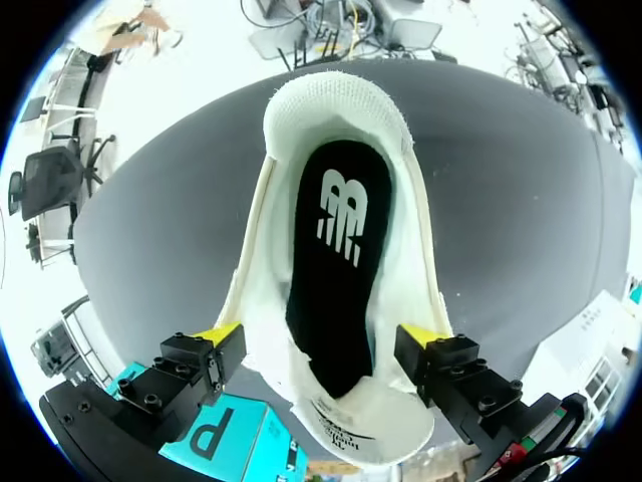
The range from the camera to the point at (439, 235) is 16.6 centimeters.
The range from the camera to the black insole @ (336, 252) is 14.0 centimeters.
The range from the camera to the point at (422, 332) is 8.4 centimeters.
The range from the camera to the point at (232, 385) is 25.0 centimeters.
The range from the camera to the point at (216, 108) is 15.7 centimeters.
The range from the camera to the point at (195, 316) is 22.1 centimeters.
The estimated depth of the point at (208, 188) from the camera is 17.7 centimeters.
The Euclidean distance from the black insole @ (336, 252) to the point at (216, 108) measures 18.0 centimeters.
